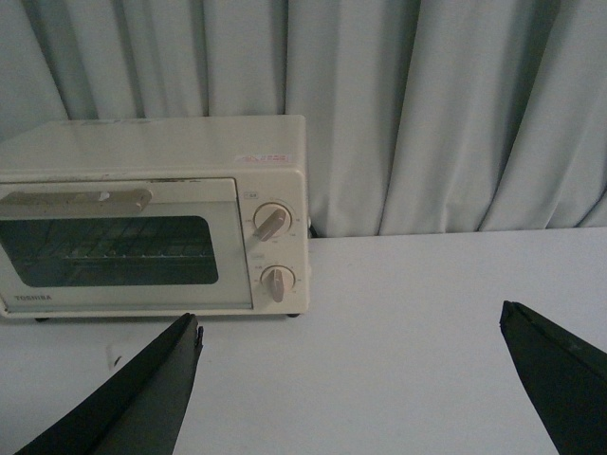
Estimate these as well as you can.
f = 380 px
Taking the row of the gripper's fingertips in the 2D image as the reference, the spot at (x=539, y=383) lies below it.
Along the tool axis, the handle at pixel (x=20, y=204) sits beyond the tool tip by 222 mm.
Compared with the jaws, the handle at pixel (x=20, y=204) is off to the left.
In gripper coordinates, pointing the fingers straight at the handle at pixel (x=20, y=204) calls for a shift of 260 mm left and 75 mm down.
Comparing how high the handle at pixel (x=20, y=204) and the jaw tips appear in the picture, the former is higher.
